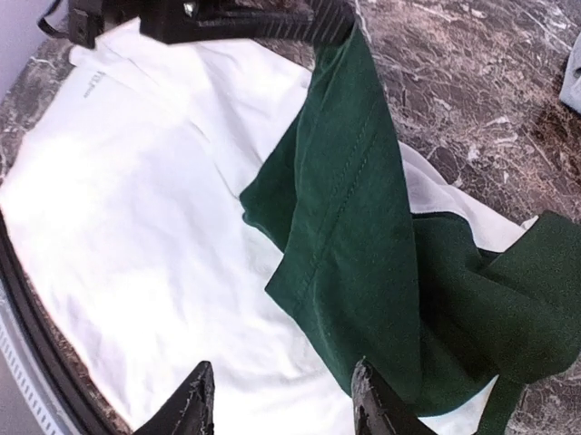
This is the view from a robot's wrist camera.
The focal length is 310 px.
1. please estimate depth for the point at [495, 83]
~203 mm.
2. From where this photo was taken, how far away is the point at [349, 374]?
~152 mm.
3. closer one? the point at [115, 146] / the point at [410, 136]
The point at [410, 136].
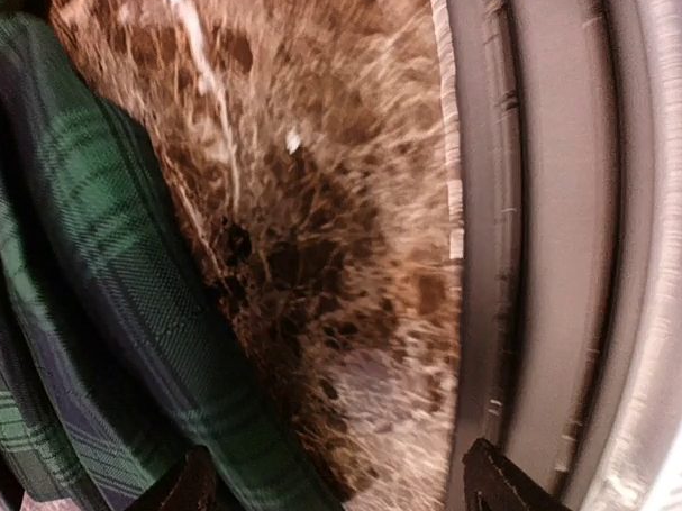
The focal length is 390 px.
4. please estimate depth for the point at [608, 155]
~80 mm.
5. From where this photo was taken, how far away is the point at [181, 501]?
~68 mm.
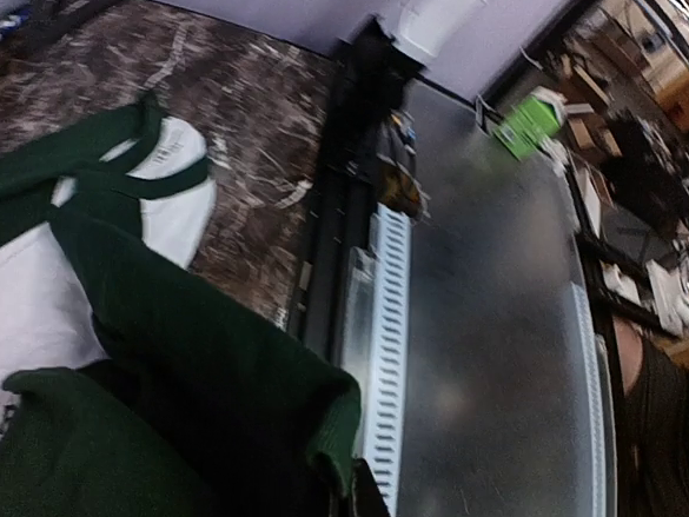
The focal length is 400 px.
6. please estimate depth for the point at [143, 210]
~320 mm.
7. From where this photo was taken, how far away is the point at [153, 304]?
~214 mm.
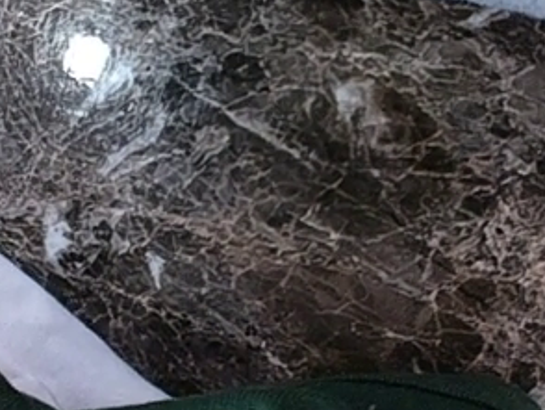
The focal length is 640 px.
8. please estimate depth for the point at [26, 396]
~170 mm.
9. From where this photo was taken, how far away is the point at [115, 208]?
~164 mm.
